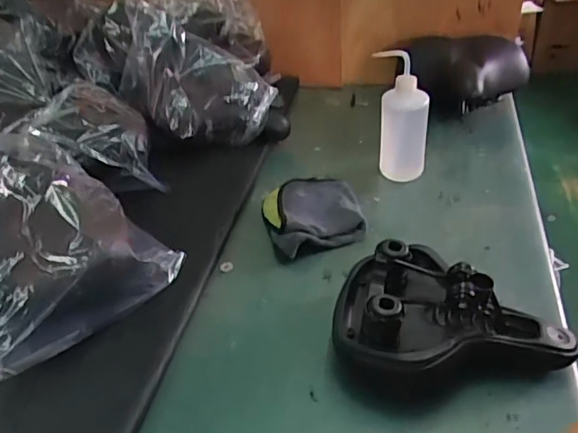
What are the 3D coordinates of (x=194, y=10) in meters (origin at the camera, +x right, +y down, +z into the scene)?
(-0.168, -0.369, 1.004)

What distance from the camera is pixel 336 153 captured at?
3.242ft

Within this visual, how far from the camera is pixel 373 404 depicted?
57.1cm

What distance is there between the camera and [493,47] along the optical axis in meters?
1.044

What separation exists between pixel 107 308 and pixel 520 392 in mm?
459

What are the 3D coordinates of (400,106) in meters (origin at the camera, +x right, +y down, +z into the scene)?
(0.165, -0.163, 0.817)

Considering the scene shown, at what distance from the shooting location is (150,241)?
2.366 feet

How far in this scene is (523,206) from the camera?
2.681 feet

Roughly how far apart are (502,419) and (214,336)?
1.078 feet

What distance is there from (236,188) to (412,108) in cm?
29.3

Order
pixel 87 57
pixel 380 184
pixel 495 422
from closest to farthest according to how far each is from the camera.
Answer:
1. pixel 495 422
2. pixel 380 184
3. pixel 87 57

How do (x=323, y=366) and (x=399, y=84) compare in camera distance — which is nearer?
(x=323, y=366)

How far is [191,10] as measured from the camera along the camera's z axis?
3.266 feet

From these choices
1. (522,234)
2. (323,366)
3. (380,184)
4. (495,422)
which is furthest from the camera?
(380,184)

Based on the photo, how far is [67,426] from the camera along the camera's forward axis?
21.89 inches

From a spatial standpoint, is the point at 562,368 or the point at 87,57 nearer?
the point at 562,368

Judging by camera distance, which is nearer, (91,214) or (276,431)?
(276,431)

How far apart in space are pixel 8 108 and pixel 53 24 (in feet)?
0.772

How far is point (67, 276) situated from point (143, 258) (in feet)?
0.283

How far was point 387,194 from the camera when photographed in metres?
0.871

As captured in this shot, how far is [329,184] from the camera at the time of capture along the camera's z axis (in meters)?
0.854

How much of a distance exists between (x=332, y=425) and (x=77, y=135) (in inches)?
22.24

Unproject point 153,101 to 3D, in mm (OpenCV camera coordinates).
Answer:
(-227, -193, 946)
